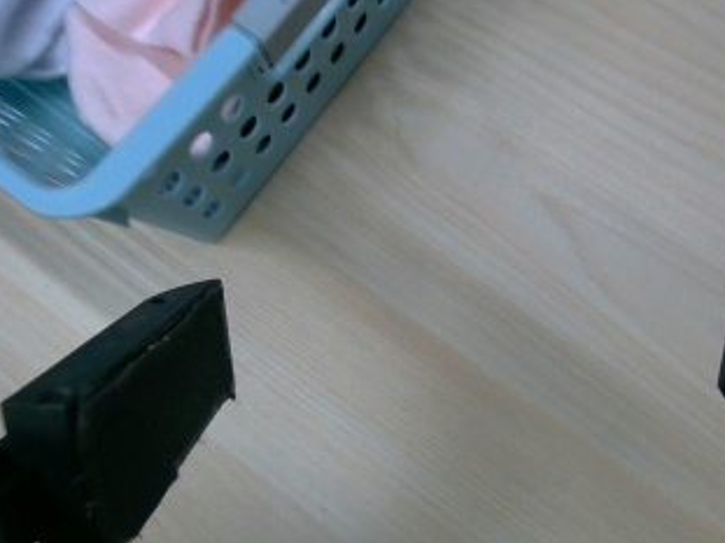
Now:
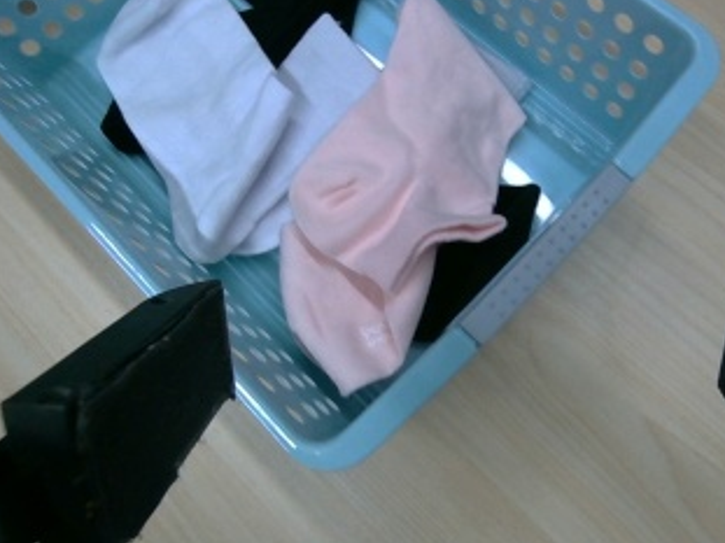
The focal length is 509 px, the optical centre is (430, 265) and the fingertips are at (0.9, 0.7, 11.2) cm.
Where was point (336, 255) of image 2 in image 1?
[129, 30]
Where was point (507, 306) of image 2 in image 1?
out of view
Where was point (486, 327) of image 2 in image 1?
[265, 16]
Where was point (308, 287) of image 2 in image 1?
[99, 72]
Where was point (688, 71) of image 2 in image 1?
out of view
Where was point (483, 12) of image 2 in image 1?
out of view
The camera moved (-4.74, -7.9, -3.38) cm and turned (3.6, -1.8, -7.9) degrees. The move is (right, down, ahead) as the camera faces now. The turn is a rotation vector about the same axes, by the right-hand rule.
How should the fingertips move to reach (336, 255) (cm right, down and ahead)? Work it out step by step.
Same point in image 1: (129, 30)
Lens distortion: small
Corrected for the turn = (129, 30) rotated by (-3.6, 1.8, 7.9) degrees = (189, 35)
Parallax in y = 35 - 255 = -220 px
Pixels from centre = 35 - 265 = -230 px
Depth = (focal length · move down - pixels from centre · move ahead) / parallax = (509 · (-7.9) - (-230) · (-3.38)) / (-220) = (-4021.1 - 777.4) / (-220) = -4798.5 / (-220) = 21.8 cm
Right of the camera = (x - centre x) · depth / focal length = (336 - 430) · 21.8 / 509 = -4.0 cm
Down from the camera = (y - centre y) · depth / focal length = (255 - 265) · 21.8 / 509 = -0.4 cm
Offset = (right, down, depth) - fingertips = (-4.0, -0.4, 21.8) - (0.9, 0.7, 11.2) = (-4.9, -1.1, 10.6) cm
Between the fingers? no
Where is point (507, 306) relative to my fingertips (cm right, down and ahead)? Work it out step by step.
Same point in image 1: out of view, so can't triangulate
Estimated depth ≈ 16.7 cm
Right of the camera = (x - centre x) · depth / focal length = (507 - 430) · 16.7 / 509 = 2.5 cm
Down from the camera = (y - centre y) · depth / focal length = (306 - 265) · 16.7 / 509 = 1.3 cm
Offset = (right, down, depth) - fingertips = (2.5, 1.3, 16.7) - (0.9, 0.7, 11.2) = (1.6, 0.6, 5.5) cm
Between the fingers? no
